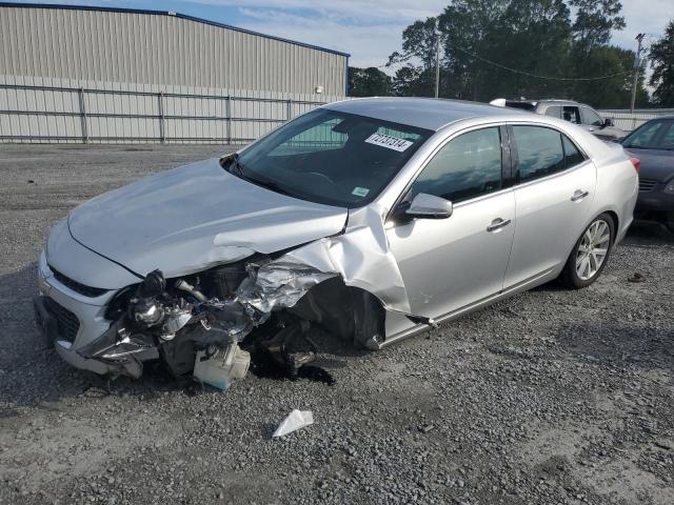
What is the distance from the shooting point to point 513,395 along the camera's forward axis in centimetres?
354

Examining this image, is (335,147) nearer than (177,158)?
Yes

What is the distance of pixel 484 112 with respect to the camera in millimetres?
4480

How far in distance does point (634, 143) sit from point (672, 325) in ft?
15.6

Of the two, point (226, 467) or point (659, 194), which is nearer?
point (226, 467)

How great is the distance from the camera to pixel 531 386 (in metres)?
3.64

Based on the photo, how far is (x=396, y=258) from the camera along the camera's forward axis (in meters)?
3.52

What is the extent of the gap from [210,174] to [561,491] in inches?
120

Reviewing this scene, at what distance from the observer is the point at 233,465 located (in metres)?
2.77

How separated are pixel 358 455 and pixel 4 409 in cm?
190

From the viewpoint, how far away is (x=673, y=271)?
6141 millimetres

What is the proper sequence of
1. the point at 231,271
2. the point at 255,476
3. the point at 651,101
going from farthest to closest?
1. the point at 651,101
2. the point at 231,271
3. the point at 255,476

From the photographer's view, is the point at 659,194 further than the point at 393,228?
Yes

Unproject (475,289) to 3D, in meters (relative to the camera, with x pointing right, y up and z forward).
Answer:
(0.99, -0.27, 4.14)

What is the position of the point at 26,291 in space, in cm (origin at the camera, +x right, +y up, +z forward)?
(-251, -32, 470)

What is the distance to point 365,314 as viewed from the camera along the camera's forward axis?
3.62 m

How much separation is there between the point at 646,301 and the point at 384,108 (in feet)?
9.73

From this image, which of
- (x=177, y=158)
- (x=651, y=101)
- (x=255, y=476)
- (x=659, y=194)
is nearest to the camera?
(x=255, y=476)

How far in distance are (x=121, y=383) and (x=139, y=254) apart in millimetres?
840

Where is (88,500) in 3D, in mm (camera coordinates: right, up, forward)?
(-1067, -1067, 2498)

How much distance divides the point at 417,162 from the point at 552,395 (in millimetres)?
1674

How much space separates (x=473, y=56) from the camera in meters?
76.9

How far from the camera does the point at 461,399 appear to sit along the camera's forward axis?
136 inches
